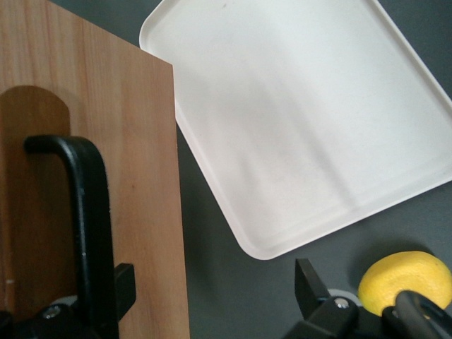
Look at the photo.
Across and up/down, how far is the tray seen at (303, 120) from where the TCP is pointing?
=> right by 3.8 inches / up by 3.5 inches
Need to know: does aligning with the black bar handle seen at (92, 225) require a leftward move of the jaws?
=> yes
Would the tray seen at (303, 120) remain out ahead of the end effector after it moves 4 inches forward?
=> yes
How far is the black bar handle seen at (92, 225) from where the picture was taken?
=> approximately 3.9 inches
